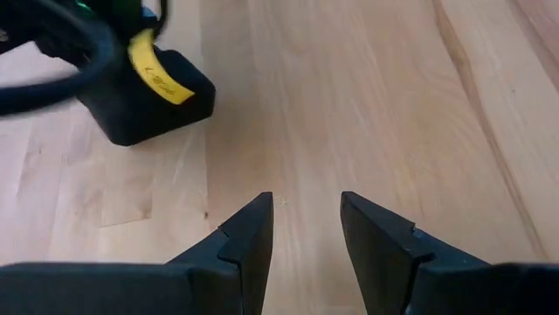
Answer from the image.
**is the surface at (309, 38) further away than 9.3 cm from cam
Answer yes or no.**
Yes.

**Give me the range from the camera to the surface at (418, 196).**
Looks like 17.0 cm.

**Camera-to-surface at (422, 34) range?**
Estimated at 20.5 cm.

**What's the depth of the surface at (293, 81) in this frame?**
That's 21.8 cm.

